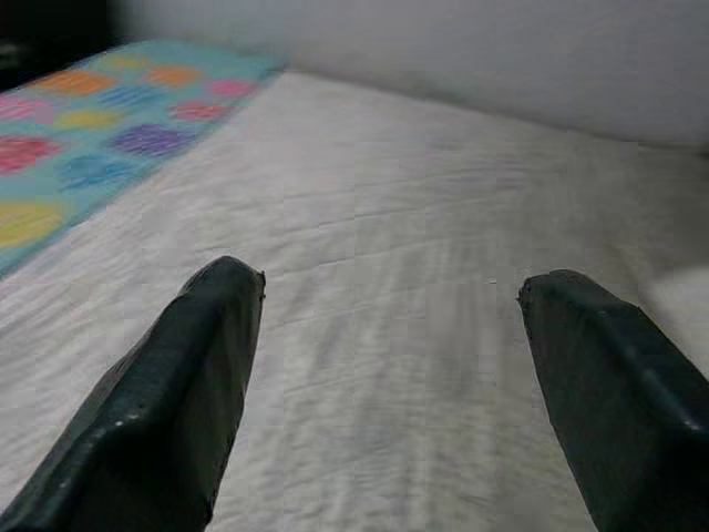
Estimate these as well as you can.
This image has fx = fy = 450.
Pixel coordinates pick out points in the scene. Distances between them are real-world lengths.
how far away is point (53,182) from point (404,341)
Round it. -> From point (404,341) to point (53,182) it is 25 inches.
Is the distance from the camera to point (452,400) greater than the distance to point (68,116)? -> no
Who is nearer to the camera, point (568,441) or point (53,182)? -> Of the two, point (568,441) and point (53,182), the one nearest the camera is point (568,441).
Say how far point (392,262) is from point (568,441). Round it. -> A straight line from point (392,262) to point (568,441) would be 24 inches long.
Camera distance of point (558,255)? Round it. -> In camera coordinates, point (558,255) has a depth of 30 inches.
